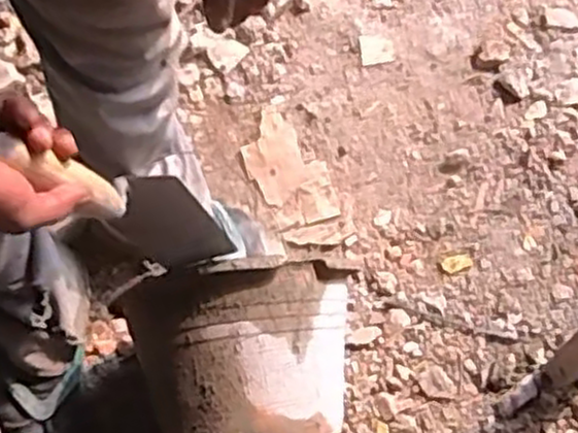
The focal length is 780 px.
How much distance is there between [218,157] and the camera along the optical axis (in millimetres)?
1147

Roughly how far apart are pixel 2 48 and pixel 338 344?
0.675 m

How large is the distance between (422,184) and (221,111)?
31.1cm

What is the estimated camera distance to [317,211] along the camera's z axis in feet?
3.583

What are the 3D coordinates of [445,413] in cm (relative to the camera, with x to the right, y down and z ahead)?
(19.7, 24.8, 95.0)

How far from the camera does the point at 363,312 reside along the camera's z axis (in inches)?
40.42

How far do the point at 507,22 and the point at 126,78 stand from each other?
0.655 m

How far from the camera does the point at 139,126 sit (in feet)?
2.773

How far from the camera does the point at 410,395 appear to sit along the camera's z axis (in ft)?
3.174

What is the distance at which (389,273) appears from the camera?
3.443ft

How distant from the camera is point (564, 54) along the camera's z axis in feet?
3.771

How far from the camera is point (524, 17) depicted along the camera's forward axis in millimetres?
1190

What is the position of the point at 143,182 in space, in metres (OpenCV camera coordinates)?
(-0.123, -0.027, 0.707)

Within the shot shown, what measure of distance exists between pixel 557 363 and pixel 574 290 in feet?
0.386

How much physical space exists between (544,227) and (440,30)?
1.152 feet

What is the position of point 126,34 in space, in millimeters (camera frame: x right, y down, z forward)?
(-141, -159, 736)

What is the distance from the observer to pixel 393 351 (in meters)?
0.998
